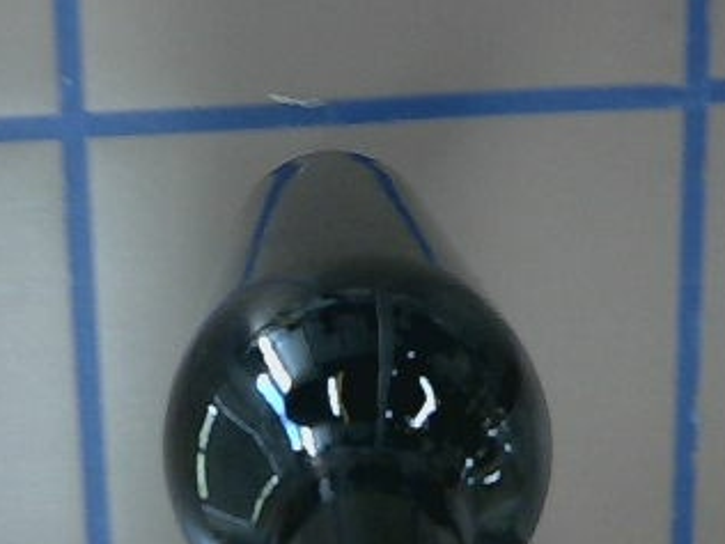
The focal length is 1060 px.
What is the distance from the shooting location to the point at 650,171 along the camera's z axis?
42.3 cm

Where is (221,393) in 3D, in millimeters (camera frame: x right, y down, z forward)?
(-25, 22, 189)

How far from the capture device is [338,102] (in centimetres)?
40.5

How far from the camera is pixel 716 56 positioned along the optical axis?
1.366 ft

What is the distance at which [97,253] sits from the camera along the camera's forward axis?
1.337ft

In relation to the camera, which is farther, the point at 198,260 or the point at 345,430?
the point at 198,260

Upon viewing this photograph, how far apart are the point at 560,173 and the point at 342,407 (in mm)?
261

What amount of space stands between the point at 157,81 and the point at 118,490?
6.49 inches

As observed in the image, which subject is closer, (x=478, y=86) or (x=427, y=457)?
(x=427, y=457)

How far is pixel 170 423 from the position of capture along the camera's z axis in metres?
0.20

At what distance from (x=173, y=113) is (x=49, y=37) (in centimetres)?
5.4

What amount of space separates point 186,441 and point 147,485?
9.85 inches

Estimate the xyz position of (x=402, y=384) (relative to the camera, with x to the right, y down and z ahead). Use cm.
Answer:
(0.7, 1.9, 18.1)

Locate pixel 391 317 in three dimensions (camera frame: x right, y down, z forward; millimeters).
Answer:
(5, 8, 189)

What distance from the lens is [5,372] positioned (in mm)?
414

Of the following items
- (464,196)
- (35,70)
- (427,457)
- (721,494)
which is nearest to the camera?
(427,457)

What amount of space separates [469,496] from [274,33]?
10.14 inches

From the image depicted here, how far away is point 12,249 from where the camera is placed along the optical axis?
404mm

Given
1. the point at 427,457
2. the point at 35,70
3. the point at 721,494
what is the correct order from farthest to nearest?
the point at 721,494 → the point at 35,70 → the point at 427,457

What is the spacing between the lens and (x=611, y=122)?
41.7cm

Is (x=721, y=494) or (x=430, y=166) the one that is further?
(x=721, y=494)

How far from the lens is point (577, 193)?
0.42 meters

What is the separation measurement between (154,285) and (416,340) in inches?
9.57
